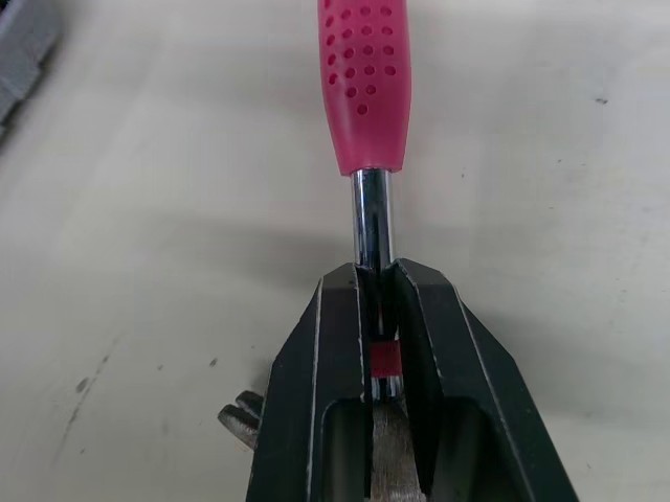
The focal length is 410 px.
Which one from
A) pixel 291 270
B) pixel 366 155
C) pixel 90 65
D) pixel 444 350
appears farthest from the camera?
pixel 90 65

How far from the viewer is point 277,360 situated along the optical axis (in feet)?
0.21

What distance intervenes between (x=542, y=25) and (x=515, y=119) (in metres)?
0.04

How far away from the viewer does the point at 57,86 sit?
152mm

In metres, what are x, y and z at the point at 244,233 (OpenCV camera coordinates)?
(-0.028, -0.005, 0.126)

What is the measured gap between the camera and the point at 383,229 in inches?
3.73

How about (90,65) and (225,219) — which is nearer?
(225,219)

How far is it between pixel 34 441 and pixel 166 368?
0.04 metres

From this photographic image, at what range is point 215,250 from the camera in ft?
0.41

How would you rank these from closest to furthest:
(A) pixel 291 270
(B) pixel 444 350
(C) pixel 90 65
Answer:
1. (B) pixel 444 350
2. (A) pixel 291 270
3. (C) pixel 90 65

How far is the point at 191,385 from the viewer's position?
0.373ft

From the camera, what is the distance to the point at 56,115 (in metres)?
0.15

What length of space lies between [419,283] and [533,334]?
0.169 ft

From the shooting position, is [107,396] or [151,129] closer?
[107,396]

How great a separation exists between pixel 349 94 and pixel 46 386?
11.9 cm

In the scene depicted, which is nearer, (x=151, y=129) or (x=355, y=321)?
(x=355, y=321)

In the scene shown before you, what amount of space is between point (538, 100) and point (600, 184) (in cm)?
3.3

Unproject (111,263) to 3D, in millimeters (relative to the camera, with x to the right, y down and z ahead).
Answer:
(-70, 5, 128)

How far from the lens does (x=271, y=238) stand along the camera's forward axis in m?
0.12

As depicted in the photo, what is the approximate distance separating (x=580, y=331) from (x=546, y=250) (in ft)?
0.08

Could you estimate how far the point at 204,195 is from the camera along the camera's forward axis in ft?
0.43

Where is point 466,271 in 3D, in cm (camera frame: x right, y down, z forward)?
(3.7, 0.6, 11.5)

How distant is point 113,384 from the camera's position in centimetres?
11.7
